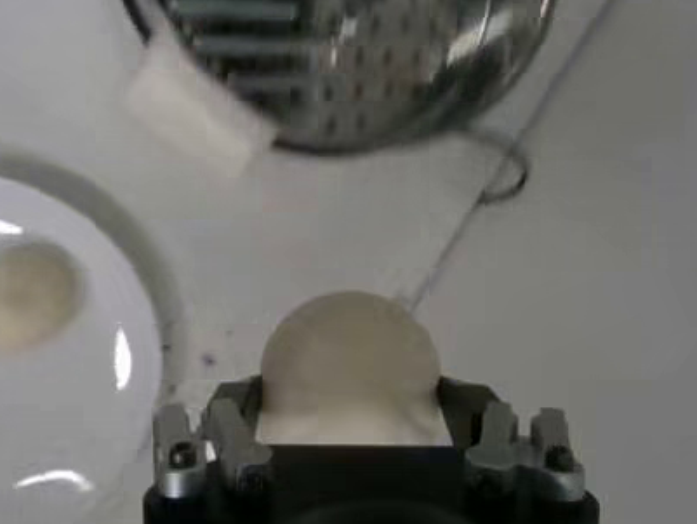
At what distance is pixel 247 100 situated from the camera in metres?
0.425

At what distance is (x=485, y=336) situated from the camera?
2.227 ft

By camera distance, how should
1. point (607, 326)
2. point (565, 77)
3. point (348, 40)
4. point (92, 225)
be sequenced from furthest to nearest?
point (607, 326) > point (565, 77) > point (92, 225) > point (348, 40)

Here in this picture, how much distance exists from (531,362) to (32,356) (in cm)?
56.1

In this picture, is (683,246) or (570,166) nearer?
(570,166)

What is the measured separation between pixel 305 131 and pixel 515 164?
333mm

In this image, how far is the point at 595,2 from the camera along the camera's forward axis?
693 mm

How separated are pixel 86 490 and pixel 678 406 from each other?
786 millimetres

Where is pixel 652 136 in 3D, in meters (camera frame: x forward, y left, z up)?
(0.725, -0.381, 0.157)

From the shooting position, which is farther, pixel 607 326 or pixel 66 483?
pixel 607 326

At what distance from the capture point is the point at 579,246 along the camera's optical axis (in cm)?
71.8

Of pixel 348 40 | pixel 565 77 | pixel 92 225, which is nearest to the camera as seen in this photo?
pixel 348 40

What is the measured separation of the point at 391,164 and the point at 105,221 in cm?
29.7

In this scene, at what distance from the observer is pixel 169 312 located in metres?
0.547

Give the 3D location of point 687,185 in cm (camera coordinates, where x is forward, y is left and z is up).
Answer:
(77.3, -45.1, 10.2)

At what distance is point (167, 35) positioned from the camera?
1.311 ft

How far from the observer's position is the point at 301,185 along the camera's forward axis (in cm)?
57.9

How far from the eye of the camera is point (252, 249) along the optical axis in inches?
22.40

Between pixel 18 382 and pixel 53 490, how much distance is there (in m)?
0.108

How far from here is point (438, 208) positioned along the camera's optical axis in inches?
25.55

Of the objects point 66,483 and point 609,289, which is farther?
point 609,289

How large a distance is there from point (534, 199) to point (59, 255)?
524 mm

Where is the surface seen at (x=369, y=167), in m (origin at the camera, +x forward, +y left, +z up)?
(0.606, -0.021, 0.100)
